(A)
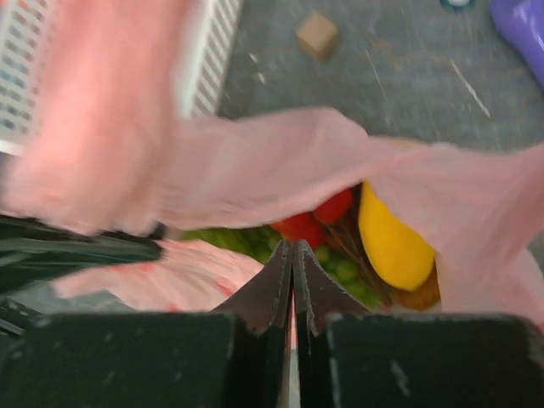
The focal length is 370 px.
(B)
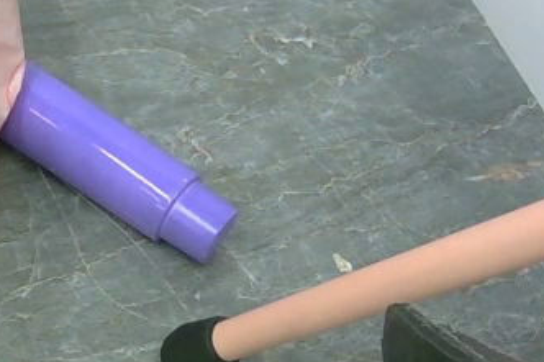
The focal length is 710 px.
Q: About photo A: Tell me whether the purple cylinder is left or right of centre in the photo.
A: Right.
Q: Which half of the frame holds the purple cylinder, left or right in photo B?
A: Left.
